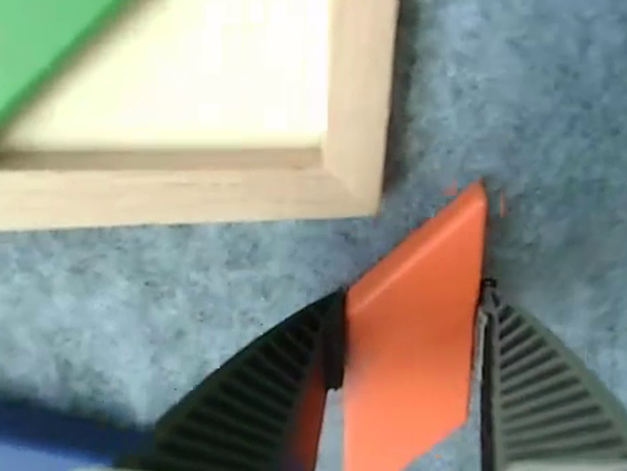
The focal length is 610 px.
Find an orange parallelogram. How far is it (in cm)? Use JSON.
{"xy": [411, 309], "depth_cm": 11.4}
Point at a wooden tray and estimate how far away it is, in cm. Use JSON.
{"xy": [232, 100], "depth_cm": 9.8}
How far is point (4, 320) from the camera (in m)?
0.108
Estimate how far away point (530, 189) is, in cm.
11.9
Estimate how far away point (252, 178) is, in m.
0.099
